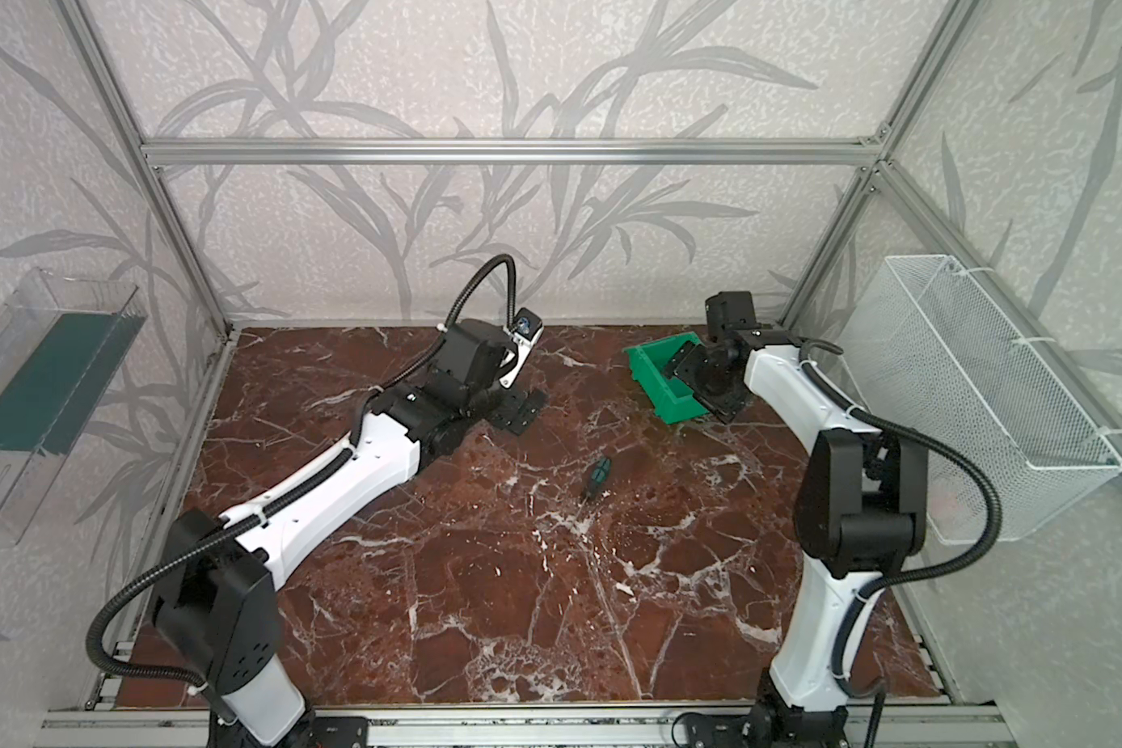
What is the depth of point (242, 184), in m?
1.028
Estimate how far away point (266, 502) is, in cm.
48.5
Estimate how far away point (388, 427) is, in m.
0.566
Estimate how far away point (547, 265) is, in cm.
118.0
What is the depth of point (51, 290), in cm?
78.4
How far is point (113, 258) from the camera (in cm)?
93.1
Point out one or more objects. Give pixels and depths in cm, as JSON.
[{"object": "green black screwdriver", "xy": [603, 470], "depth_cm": 99.7}]
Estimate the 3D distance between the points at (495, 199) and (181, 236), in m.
0.567
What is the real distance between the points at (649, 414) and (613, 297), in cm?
28.1
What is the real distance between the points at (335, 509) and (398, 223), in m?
0.714
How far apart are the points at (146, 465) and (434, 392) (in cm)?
65.8
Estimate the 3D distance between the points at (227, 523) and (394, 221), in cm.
74.4
